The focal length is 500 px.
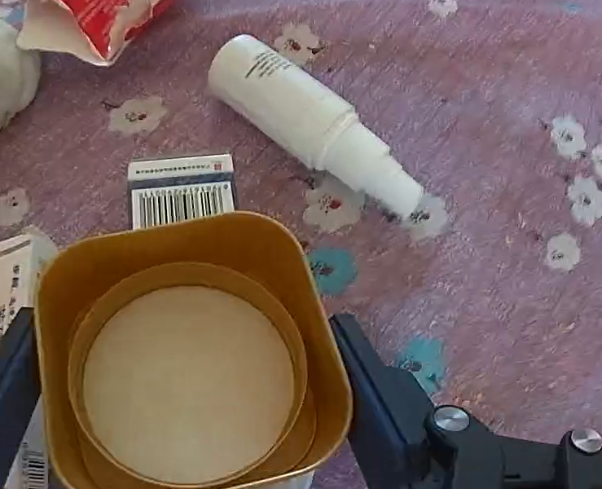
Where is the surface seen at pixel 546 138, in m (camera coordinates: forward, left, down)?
(0.226, -0.126, -0.047)

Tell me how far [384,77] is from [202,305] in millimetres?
158

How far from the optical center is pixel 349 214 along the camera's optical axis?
0.652 ft

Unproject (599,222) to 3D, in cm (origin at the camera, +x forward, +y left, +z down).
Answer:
(21.2, -14.6, -0.5)

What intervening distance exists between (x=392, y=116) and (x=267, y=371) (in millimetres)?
146

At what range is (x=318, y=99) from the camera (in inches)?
7.31

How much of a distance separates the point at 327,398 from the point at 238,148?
127 millimetres

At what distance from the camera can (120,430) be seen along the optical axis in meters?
0.10

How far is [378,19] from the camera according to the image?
0.24m

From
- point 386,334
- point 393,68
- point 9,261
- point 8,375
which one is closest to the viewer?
point 8,375

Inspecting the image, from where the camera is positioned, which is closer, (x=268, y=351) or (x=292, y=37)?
(x=268, y=351)

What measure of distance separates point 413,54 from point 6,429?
23.4cm

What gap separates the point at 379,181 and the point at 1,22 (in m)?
0.17

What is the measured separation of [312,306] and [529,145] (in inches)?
6.60

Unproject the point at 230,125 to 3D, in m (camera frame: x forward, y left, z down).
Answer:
(0.208, 0.029, -0.050)

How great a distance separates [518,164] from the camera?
0.715ft

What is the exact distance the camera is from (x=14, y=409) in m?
0.08

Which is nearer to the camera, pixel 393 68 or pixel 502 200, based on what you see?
pixel 502 200

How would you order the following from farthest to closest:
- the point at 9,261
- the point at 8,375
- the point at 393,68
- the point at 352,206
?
the point at 393,68 → the point at 352,206 → the point at 9,261 → the point at 8,375

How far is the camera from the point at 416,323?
17.8 centimetres

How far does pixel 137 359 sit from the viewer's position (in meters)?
0.11

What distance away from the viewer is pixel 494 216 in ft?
0.67

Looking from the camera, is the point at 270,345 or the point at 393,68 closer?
the point at 270,345
